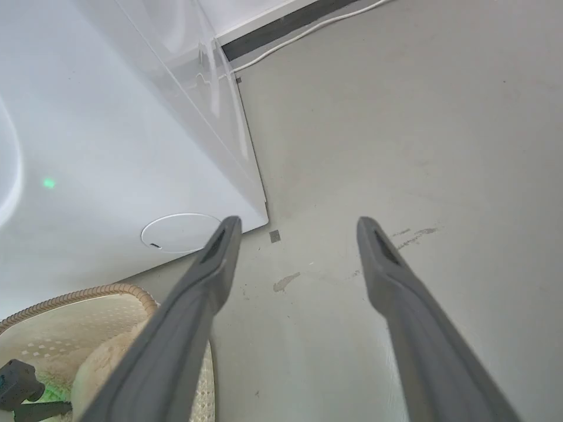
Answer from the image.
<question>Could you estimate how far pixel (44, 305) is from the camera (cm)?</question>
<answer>35.6 cm.</answer>
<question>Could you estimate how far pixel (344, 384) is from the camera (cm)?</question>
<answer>35.5 cm.</answer>
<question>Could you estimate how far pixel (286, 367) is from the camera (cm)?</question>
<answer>38.7 cm.</answer>
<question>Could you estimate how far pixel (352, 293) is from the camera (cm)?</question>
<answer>40.4 cm.</answer>
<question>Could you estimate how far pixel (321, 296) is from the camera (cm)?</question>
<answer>41.5 cm.</answer>
